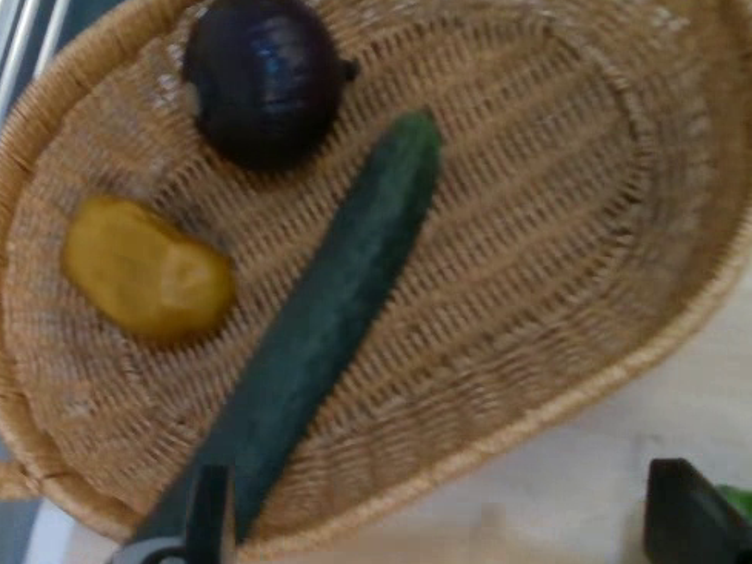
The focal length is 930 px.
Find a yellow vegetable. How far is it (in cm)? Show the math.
Location: (148, 271)
Edges: (68, 228), (222, 321)
Span in pixels = √((222 - 68)² + (321 - 228)²) = 180 px
True span ≈ 8.8 cm
Distance = focal length · true span / span in pixels = 930 · 8.8 / 180 = 45.5 cm
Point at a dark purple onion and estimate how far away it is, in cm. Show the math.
Location: (265, 72)
Edges: (194, 24), (328, 131)
Span in pixels = √((328 - 194)² + (131 - 24)²) = 171 px
True span ≈ 7.7 cm
Distance = focal length · true span / span in pixels = 930 · 7.7 / 171 = 41.9 cm
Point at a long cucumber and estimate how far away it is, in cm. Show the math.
Location: (329, 315)
Edges: (273, 320), (346, 365)
Span in pixels = √((346 - 273)² + (365 - 320)²) = 86 px
True span ≈ 3.6 cm
Distance = focal length · true span / span in pixels = 930 · 3.6 / 86 = 38.9 cm
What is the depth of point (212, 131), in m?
0.43
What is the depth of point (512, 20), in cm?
44.5
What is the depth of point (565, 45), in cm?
43.4
